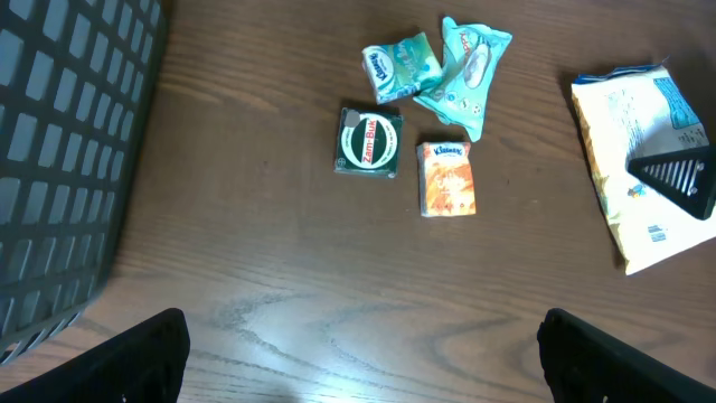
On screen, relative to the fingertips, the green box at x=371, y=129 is higher.
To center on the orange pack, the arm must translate right.
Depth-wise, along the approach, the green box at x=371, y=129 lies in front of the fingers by 28.7 cm.
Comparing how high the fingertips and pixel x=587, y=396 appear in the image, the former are higher.
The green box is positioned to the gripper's right.
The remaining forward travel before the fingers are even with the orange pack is 26.3 cm.
